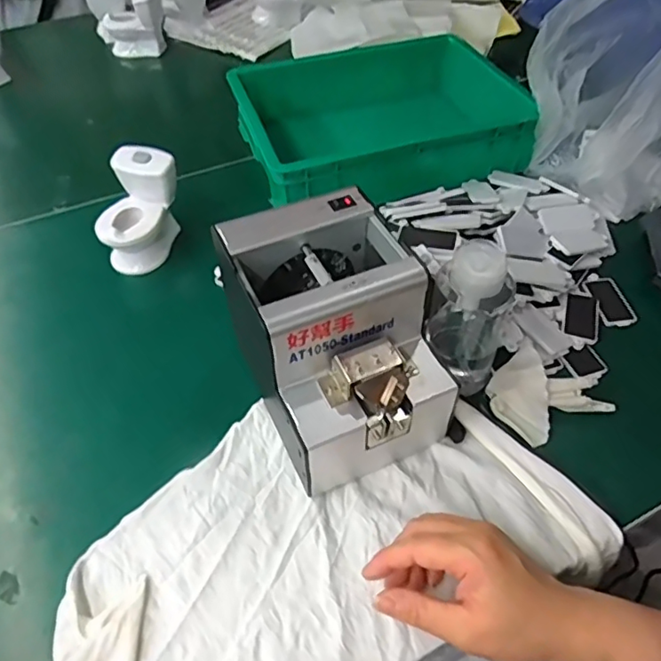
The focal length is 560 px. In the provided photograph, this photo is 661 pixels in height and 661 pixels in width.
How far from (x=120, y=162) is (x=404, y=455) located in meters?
0.418

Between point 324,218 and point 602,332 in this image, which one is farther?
point 602,332

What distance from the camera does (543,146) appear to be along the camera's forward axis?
661 millimetres

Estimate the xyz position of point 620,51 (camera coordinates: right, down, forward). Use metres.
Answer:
(0.340, -0.327, 0.657)

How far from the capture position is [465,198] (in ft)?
2.086

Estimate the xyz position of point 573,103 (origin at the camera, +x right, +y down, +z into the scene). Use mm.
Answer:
(274, -256, 633)

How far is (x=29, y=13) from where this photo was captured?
1.167 metres

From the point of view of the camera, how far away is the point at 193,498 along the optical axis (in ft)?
1.451

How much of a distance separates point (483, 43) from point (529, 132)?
38.1 cm

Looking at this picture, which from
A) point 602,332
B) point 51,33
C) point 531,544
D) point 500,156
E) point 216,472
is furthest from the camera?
point 51,33

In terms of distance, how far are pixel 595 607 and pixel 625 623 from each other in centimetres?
1.9

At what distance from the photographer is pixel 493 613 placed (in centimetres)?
33.7

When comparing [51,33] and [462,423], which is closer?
[462,423]

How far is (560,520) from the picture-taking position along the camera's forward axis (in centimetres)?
42.1

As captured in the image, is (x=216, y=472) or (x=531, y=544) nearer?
(x=531, y=544)

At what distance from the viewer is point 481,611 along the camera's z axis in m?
0.339

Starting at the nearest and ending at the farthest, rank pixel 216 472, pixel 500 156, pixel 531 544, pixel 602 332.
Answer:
1. pixel 531 544
2. pixel 216 472
3. pixel 602 332
4. pixel 500 156

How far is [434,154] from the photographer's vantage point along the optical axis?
64.3 centimetres

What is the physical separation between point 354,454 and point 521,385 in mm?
157

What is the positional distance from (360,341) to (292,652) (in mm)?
215

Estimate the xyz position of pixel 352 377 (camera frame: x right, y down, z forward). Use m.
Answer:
(0.015, 0.033, 0.396)

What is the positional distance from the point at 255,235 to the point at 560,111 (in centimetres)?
42.2

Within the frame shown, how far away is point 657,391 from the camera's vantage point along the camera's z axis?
51.0 centimetres
